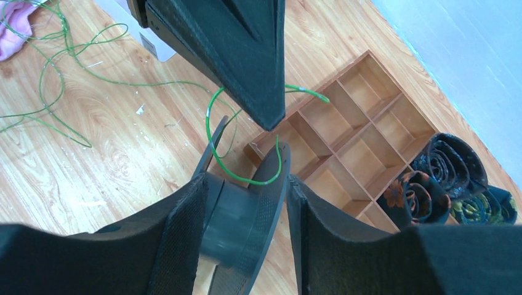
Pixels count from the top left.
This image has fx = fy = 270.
Operator: Sideways move to line up with the wooden divided tray at (345, 123), please. Roughly is fine. Tell me briefly.
Robot: Probably 15cm right.
Operator: Along the gripper's forward direction, how far do the fingertips have left to the wooden divided tray at (345, 123)? Roughly is fine. Answer in a sentence.
Robot: The wooden divided tray at (345, 123) is 23cm ahead.
